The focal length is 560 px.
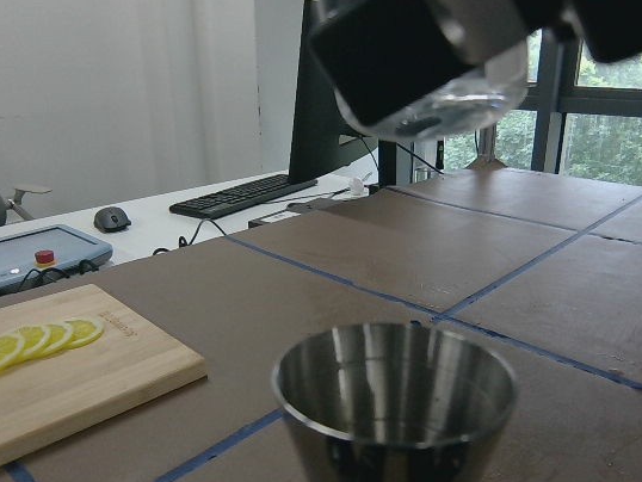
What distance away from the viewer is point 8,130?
2360mm

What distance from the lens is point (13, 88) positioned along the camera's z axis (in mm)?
2345

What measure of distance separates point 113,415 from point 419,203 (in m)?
0.730

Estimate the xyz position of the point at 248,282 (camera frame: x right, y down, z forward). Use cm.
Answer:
(-8.9, 5.1, 68.7)

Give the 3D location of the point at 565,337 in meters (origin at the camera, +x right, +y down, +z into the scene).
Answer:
(0.243, 0.096, 0.542)

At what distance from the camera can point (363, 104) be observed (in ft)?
0.358

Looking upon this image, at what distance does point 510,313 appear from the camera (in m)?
0.597

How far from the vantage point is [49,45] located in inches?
94.94

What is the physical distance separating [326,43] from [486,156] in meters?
1.331

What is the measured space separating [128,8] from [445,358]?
111.99 inches

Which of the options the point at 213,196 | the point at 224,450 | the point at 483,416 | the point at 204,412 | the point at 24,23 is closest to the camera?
the point at 483,416

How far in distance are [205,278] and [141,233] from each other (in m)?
0.575

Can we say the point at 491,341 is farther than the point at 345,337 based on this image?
Yes

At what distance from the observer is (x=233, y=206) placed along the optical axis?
1361 millimetres

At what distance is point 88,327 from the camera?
53.1 centimetres

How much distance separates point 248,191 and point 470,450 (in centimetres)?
139.9

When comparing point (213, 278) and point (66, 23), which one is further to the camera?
point (66, 23)

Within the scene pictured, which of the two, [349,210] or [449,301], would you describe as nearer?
[449,301]

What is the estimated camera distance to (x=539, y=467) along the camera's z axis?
1.213 ft

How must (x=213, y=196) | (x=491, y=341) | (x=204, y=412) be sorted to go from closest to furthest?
(x=204, y=412) < (x=491, y=341) < (x=213, y=196)

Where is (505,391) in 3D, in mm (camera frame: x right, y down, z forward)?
(51, 42, 151)

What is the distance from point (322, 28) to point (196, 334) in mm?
491

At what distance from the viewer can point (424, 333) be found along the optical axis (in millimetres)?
180
